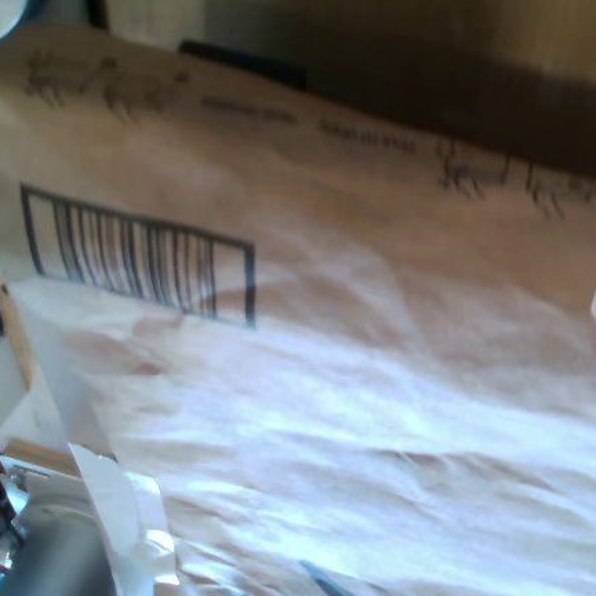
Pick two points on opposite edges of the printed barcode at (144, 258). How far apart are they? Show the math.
True size ~ 7.6 cm
Endpoints: (25, 228), (255, 287)
Apparent size = sqrt((255 - 25)**2 + (287 - 228)**2) = 237 px
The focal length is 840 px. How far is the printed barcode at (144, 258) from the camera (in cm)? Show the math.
Depth = focal length * true size / apparent size = 840 * 7.6 / 237 = 26.9 cm
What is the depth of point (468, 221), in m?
0.23
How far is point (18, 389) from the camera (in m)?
0.54
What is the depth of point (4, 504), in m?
0.67
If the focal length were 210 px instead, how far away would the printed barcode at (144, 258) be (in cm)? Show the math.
Depth = focal length * true size / apparent size = 210 * 7.6 / 237 = 6.7 cm
